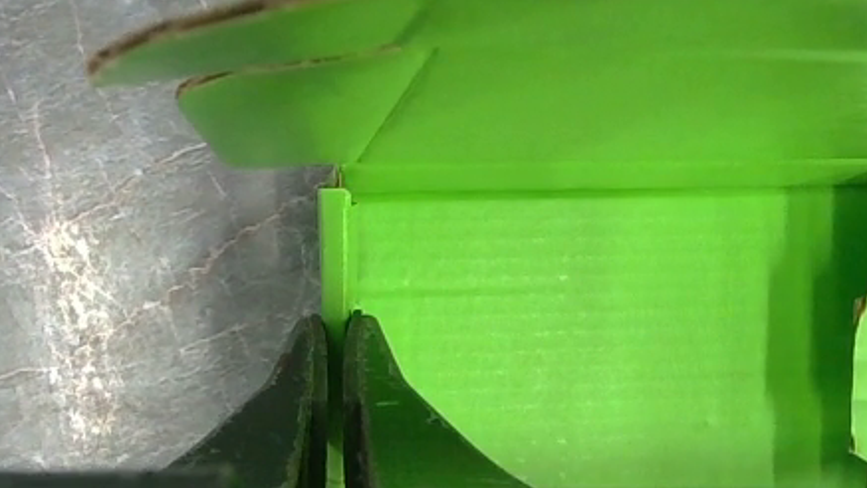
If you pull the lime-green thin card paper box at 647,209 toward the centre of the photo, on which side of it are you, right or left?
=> Left
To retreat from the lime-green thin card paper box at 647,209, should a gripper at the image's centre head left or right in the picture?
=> Left
